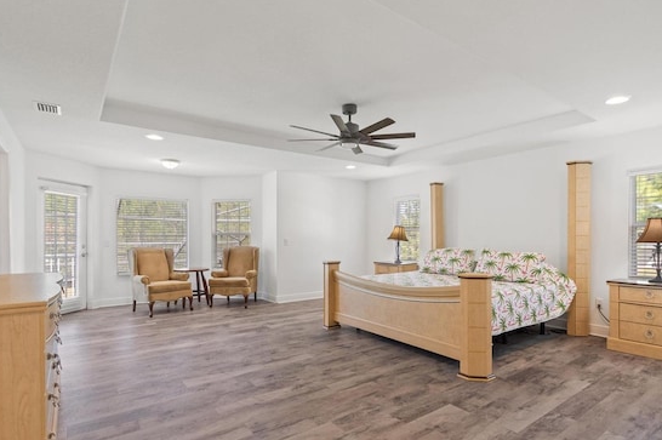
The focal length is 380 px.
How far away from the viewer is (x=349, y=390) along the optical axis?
292cm

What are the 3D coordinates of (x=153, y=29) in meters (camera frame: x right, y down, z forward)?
(-1.14, -1.21, 2.48)

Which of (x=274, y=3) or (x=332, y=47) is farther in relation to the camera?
(x=332, y=47)

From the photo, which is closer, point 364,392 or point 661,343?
point 364,392

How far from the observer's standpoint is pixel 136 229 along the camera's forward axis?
22.3ft

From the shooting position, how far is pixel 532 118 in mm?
4367

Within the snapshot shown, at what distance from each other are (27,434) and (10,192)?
353 cm

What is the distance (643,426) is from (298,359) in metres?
2.65

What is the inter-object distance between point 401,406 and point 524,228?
362cm

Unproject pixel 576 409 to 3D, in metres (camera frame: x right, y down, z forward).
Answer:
(1.72, 1.32, 2.60)

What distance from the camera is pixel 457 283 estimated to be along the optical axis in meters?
4.60

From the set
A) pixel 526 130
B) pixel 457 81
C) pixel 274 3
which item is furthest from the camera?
pixel 526 130

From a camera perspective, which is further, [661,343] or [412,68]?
[661,343]

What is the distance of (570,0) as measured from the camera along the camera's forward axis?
2011 mm

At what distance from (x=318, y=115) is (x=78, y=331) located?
4005 mm

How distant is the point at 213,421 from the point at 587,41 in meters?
3.42

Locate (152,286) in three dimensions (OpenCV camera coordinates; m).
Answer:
(-2.70, 1.01, 5.69)

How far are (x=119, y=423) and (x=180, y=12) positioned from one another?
2.60m

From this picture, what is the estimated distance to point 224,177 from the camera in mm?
7390

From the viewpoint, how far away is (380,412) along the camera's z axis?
2549 millimetres

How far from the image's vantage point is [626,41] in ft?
8.03

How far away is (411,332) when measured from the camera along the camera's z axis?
3.81 meters

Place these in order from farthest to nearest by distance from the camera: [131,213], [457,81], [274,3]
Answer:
1. [131,213]
2. [457,81]
3. [274,3]
